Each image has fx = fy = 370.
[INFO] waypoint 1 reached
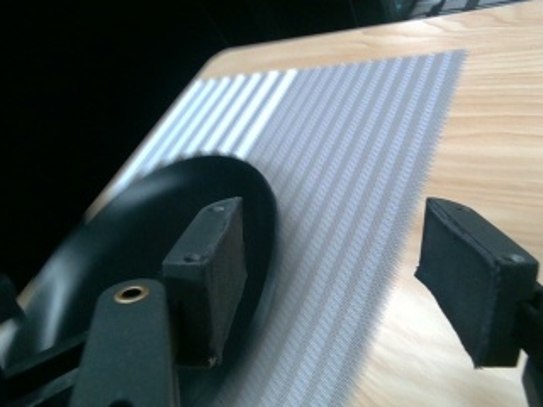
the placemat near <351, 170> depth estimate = 242 millimeters
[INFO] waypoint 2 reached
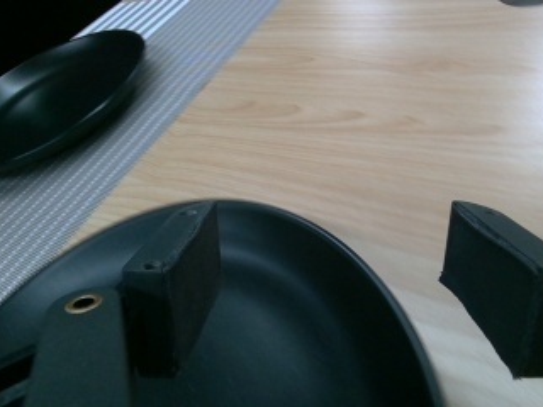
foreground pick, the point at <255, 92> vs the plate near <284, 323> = the plate near <284, 323>
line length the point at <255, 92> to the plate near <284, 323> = 200 millimeters
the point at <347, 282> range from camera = 151 millimeters
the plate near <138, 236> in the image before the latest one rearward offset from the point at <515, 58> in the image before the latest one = 72 millimeters
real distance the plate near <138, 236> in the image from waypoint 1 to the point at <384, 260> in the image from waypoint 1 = 196 millimeters
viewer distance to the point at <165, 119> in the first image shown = 423 millimeters
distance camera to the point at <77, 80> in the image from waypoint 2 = 413 millimeters
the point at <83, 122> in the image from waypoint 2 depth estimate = 309 millimeters
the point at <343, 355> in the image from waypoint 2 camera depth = 144 millimeters
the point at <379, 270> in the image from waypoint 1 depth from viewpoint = 191 millimeters
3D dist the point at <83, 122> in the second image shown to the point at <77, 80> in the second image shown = 137 millimeters
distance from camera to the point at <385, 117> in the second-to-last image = 255 millimeters
